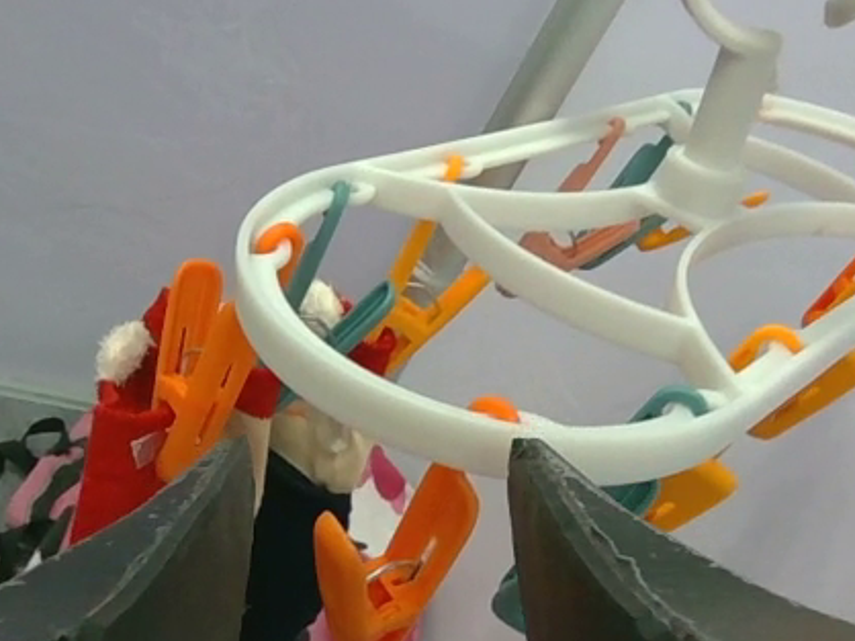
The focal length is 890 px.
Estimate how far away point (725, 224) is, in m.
0.256
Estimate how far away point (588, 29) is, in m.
0.294
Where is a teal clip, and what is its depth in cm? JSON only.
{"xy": [342, 189], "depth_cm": 23.6}
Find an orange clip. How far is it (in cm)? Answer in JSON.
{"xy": [379, 588], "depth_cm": 18.6}
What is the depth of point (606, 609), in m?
0.082
